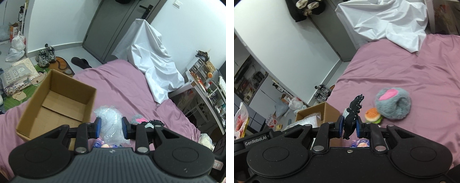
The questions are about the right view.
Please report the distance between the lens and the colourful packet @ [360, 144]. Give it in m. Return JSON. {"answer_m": 0.238}
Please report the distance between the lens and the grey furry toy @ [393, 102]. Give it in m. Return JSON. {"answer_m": 0.216}
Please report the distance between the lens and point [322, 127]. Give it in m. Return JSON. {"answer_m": 0.086}
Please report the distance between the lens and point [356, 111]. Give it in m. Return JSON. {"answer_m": 0.127}
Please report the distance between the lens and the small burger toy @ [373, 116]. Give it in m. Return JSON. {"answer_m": 0.263}
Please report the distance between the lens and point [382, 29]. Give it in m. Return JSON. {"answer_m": 0.532}
